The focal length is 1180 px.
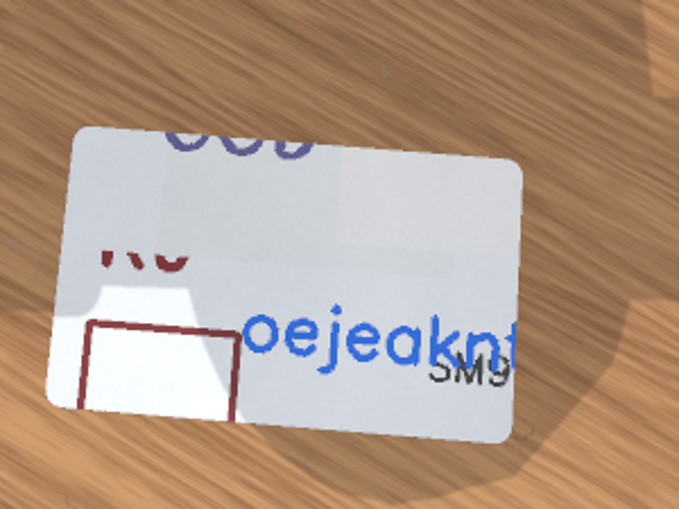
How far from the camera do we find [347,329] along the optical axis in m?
0.220

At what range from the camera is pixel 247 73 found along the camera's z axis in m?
0.230

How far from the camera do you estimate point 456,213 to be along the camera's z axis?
226mm

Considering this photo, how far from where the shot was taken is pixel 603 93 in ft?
0.770

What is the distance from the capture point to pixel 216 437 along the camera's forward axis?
21.5cm
